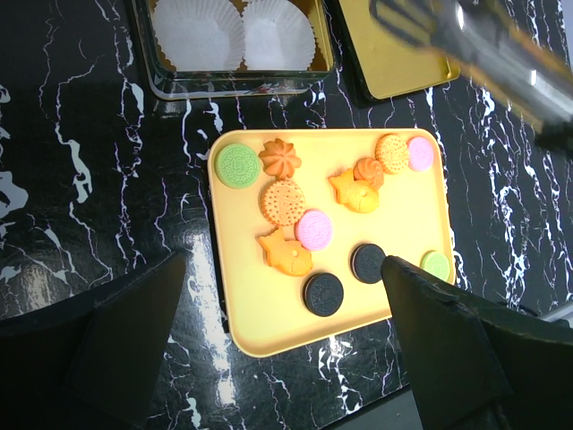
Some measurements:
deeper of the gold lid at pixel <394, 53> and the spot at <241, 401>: gold lid at pixel <394, 53>
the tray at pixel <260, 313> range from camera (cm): 34.7
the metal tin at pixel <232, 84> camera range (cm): 31.5
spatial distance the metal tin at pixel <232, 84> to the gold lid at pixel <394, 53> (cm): 24.8
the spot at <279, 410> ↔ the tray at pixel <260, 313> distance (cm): 10.5
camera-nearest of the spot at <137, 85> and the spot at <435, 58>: spot at <137, 85>
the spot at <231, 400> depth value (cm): 33.4
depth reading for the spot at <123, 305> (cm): 9.3
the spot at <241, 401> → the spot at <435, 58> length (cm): 49.3
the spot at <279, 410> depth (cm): 35.5
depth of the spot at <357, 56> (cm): 40.2
